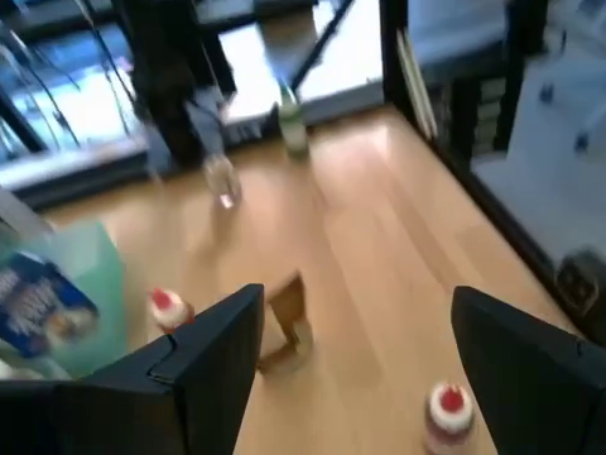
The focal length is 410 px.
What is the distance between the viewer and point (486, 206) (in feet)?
1.642

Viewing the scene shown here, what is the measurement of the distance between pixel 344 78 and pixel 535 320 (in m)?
0.727

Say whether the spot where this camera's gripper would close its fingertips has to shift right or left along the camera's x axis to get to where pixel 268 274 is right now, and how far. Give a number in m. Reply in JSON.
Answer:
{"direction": "left", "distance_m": 0.056}

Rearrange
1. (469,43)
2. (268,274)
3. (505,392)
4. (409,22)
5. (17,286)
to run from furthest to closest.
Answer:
(469,43) → (409,22) → (268,274) → (17,286) → (505,392)

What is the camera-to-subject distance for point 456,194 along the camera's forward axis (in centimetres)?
52.7

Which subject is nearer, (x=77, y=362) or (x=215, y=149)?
(x=77, y=362)

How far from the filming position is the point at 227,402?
0.079 meters

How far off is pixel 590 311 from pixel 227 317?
1.308ft

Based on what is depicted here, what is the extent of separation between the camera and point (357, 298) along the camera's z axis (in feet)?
1.474

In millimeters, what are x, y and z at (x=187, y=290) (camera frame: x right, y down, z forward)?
(-141, 77, 506)

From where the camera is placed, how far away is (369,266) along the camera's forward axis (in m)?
0.476

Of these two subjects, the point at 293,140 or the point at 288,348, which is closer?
the point at 288,348

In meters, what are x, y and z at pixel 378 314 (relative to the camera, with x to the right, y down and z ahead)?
(0.080, 0.092, 0.431)

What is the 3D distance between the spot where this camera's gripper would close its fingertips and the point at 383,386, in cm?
30.6

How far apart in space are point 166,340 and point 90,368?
1.392 feet

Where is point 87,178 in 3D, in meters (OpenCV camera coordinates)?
(-0.363, -0.082, 0.702)

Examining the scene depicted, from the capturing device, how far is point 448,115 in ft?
2.354

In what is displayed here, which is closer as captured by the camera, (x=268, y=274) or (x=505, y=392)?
(x=505, y=392)

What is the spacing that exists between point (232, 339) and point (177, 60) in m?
0.566

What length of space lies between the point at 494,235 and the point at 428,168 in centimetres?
14.3

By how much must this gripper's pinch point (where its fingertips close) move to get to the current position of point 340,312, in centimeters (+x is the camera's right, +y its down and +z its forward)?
(2.6, 7.2, 33.2)

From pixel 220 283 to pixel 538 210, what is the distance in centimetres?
142.5

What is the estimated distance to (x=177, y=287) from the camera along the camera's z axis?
51.1 centimetres

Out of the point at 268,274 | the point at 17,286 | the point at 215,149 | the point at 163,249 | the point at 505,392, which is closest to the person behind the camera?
the point at 505,392

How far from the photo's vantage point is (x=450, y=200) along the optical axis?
0.522 metres

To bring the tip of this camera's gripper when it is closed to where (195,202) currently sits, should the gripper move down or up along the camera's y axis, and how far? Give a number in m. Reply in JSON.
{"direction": "up", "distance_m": 0.057}

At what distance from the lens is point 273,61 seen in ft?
2.260
